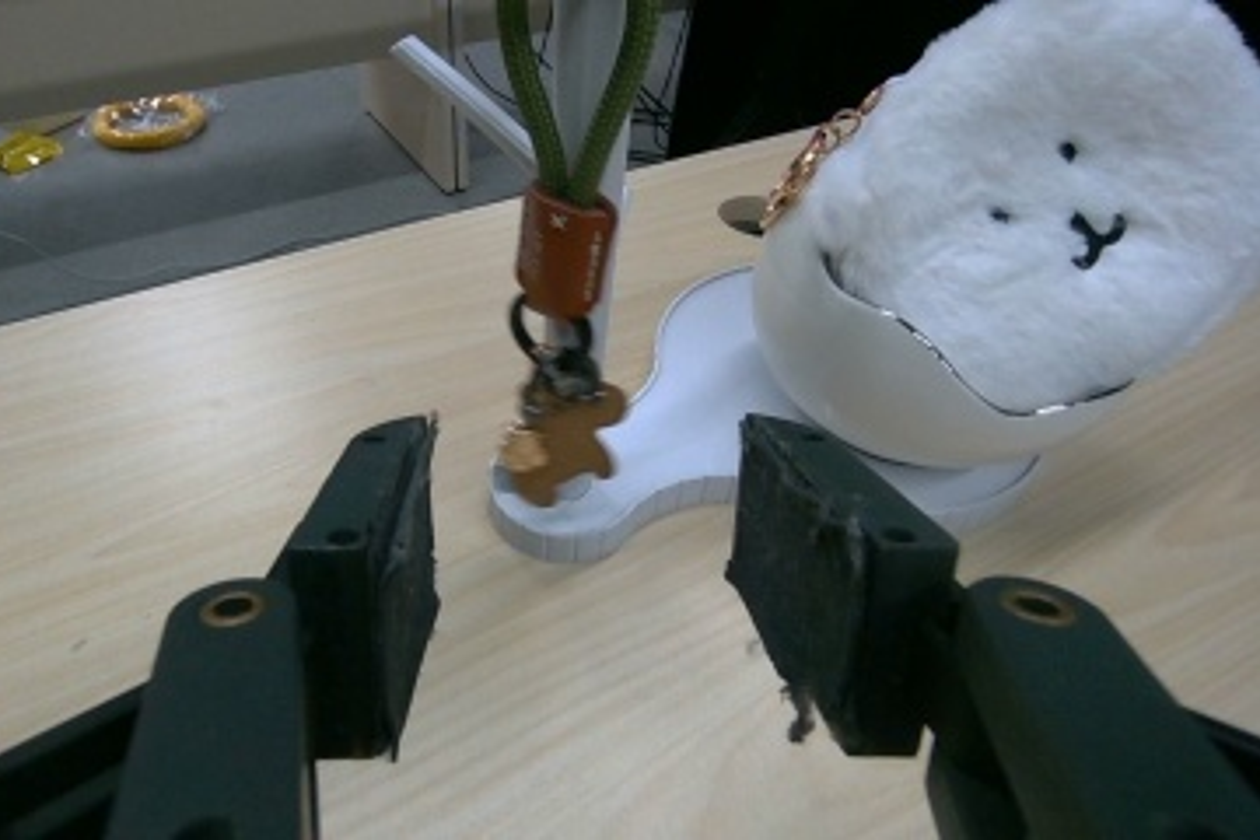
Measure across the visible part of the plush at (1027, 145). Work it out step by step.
Actual span ≈ 12.7 cm
Edge pixels: (927, 45), (1209, 327)
Span in pixels = √((1209 - 927)² + (327 - 45)²) = 399 px
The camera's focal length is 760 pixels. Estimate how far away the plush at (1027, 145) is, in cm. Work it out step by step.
Depth = focal length × actual span / span in pixels = 760 × 12.7 / 399 = 24.2 cm
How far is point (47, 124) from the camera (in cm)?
159.2
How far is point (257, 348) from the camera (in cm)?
35.0
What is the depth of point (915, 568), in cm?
7.2
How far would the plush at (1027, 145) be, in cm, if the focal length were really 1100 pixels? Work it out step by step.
Depth = focal length × actual span / span in pixels = 1100 × 12.7 / 399 = 35.0 cm
